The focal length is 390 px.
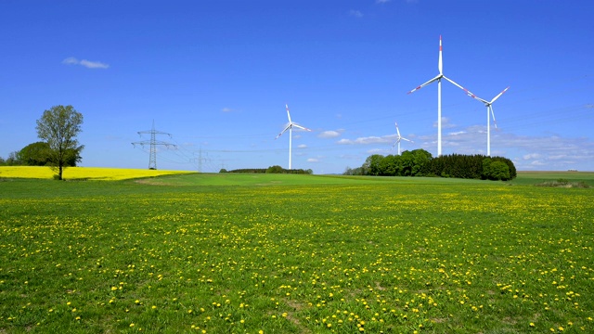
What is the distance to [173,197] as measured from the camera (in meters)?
43.7

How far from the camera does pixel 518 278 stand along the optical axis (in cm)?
1141

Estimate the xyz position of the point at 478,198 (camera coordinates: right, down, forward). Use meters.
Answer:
(19.03, 3.26, 41.41)

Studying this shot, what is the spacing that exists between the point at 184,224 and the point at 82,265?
30.4ft

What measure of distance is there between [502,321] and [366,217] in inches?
656

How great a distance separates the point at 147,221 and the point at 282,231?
8.51 m

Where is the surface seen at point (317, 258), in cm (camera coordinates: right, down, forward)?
(74, 326, 1409)

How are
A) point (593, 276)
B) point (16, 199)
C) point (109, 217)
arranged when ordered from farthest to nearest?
point (16, 199) → point (109, 217) → point (593, 276)

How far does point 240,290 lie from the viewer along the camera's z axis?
10484 millimetres

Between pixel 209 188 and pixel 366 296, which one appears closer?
pixel 366 296

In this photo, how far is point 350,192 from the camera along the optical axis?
52.5 meters

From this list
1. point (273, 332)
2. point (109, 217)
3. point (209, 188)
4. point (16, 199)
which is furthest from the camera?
point (209, 188)

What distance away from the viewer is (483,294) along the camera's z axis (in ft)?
33.0

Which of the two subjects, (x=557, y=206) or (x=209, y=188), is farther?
(x=209, y=188)

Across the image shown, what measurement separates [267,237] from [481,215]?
15.6 m

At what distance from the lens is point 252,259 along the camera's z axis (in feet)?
45.9

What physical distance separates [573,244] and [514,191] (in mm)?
39956

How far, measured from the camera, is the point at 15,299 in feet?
32.1

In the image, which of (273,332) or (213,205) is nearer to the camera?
(273,332)

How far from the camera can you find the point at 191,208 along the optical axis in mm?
30891

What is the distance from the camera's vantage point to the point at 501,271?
1228 centimetres

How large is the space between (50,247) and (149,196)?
1178 inches

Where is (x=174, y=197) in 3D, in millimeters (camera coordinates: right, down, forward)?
(-13607, 3337, 43688)
